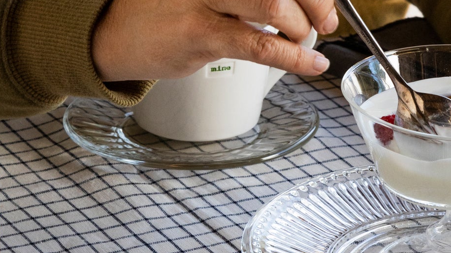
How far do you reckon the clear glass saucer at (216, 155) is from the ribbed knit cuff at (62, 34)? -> 136 millimetres.
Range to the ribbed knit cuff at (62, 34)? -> 785 millimetres.
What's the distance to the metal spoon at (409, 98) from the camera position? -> 800 millimetres.
